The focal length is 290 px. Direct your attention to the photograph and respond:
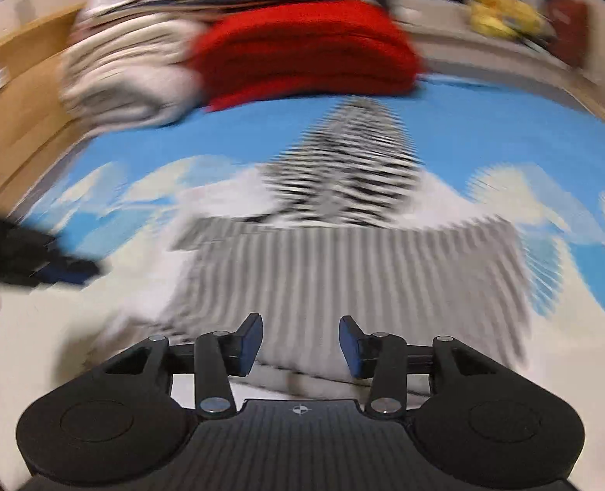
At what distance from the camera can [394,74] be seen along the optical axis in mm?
554

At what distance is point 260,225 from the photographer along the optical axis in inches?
13.93

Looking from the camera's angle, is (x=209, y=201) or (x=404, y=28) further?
(x=404, y=28)

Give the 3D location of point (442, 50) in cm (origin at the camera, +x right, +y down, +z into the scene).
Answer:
(53.5, -75.3, 83.2)

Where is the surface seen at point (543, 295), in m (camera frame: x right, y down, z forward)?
(0.270, 0.053, 0.236)

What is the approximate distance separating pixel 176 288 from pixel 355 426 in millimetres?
305

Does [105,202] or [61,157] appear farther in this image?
[61,157]

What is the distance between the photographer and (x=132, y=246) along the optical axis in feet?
1.251

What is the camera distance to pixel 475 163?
15.92 inches

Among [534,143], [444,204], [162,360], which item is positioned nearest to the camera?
[162,360]

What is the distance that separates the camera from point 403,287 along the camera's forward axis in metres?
0.269

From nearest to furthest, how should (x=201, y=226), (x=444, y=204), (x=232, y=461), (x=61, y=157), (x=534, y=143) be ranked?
(x=232, y=461)
(x=444, y=204)
(x=201, y=226)
(x=534, y=143)
(x=61, y=157)

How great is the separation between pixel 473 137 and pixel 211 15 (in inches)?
28.37

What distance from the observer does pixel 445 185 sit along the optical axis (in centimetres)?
35.5

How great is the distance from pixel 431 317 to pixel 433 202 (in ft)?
0.519

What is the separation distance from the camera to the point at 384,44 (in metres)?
0.499

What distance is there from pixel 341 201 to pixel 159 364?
31.2 cm

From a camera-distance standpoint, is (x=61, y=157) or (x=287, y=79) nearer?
(x=287, y=79)

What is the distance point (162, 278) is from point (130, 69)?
68.8 centimetres

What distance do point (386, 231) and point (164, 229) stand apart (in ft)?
1.003

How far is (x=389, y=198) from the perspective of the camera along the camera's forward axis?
0.340 m

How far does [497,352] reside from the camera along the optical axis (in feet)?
0.679

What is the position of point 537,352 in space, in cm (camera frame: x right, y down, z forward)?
(23.1, 10.2, 19.9)
